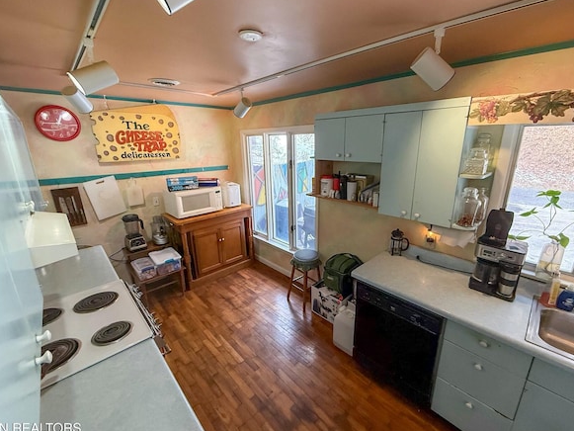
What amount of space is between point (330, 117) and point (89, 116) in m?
2.62

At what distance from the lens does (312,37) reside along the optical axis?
1.32 m

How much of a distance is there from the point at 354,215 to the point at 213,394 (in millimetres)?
1973

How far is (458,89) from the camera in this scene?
1.72 meters

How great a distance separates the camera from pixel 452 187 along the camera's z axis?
1.65 meters

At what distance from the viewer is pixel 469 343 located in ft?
4.82

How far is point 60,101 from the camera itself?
2.68m

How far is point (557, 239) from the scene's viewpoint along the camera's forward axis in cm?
150

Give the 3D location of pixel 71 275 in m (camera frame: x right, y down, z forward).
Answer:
(-1.75, 0.48, 2.15)

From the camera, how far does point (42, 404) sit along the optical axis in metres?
1.05

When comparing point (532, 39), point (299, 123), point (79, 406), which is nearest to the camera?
point (79, 406)

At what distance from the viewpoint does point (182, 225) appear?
3129 millimetres

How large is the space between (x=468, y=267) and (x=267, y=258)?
265 cm

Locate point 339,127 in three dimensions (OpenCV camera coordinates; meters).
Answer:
(0.47, -0.78, 2.22)

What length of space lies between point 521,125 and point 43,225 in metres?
2.93

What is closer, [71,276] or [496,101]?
[496,101]

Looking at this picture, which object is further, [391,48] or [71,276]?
[71,276]

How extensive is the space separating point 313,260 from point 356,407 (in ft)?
4.49

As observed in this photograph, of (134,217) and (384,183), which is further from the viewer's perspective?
(134,217)

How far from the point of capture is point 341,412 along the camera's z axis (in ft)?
5.99

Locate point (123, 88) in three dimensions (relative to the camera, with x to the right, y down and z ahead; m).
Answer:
(-1.60, -1.25, 2.55)

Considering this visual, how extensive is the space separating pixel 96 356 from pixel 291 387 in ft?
4.58

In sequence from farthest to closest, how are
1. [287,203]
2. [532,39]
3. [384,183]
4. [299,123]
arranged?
[287,203]
[299,123]
[384,183]
[532,39]
